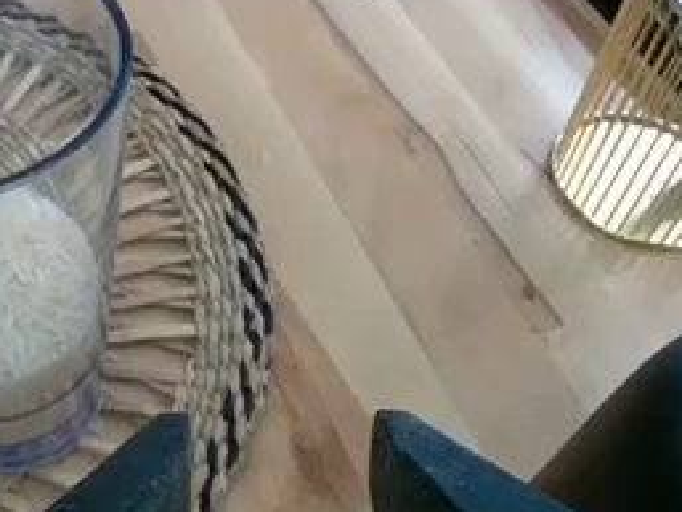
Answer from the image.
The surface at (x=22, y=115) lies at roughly 22.6 cm from the camera.
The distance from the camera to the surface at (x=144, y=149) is 36.2 cm.
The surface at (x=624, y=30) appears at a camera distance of 33.5 cm.
